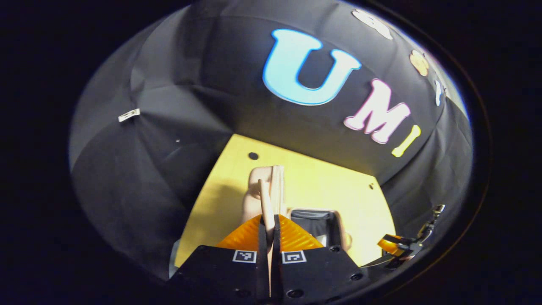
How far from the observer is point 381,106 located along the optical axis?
411mm

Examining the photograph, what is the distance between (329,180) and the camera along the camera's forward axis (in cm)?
56.8

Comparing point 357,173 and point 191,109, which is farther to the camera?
point 357,173

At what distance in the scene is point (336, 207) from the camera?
0.452m

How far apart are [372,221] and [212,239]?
63.6 centimetres

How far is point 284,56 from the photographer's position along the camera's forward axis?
1.023ft

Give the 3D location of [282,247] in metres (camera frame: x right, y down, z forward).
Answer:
(0.006, 0.073, 0.075)

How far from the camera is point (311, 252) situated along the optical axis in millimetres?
62

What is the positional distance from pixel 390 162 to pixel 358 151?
1.033ft

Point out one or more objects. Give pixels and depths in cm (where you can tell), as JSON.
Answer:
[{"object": "table", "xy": [322, 178], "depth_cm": 56.5}, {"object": "lid", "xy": [277, 186]}]

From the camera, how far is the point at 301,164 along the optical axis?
0.589 metres

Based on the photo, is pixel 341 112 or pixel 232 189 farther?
pixel 341 112

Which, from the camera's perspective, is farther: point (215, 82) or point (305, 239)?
point (215, 82)

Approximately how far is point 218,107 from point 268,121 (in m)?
0.216

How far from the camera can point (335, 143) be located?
599 millimetres

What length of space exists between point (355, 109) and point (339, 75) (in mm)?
179

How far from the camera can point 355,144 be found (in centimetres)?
58.6

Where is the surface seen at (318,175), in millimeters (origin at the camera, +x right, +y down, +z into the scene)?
(193, 100, 569)
